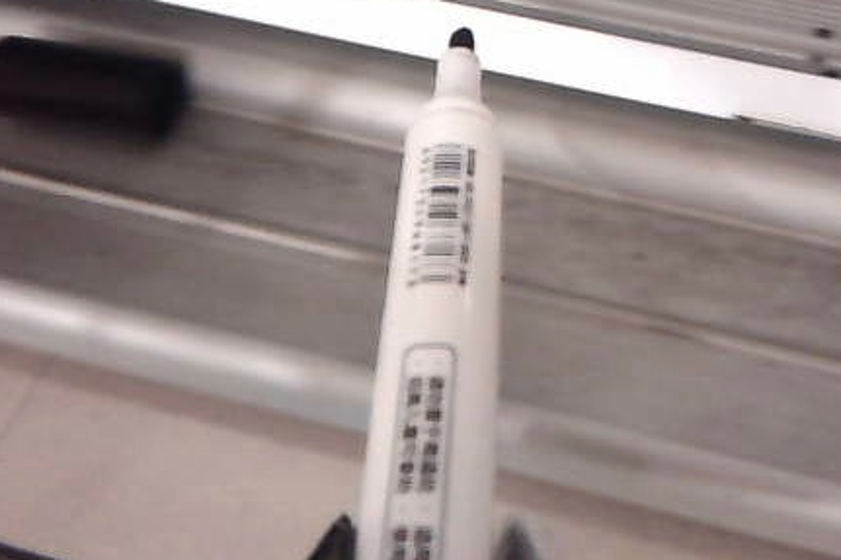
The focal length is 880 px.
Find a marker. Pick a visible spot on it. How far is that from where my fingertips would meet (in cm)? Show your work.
Where the fingertips would meet: at (419, 547), depth ≈ 9.6 cm
Marker: at (424, 518), depth ≈ 8.9 cm
Forward = object depth - fingertip depth = 8.9 - 9.6 = -0.7 cm
Right of the fingertips ≈ 0.1 cm
Down from the fingertips ≈ -0.5 cm
Total distance = √(forward² + right² + down²) = √((-0.7)² + 0.1² + (-0.5)²) = 0.9 cm
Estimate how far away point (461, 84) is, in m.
0.130
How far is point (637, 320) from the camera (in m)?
0.146
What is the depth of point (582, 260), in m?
0.152
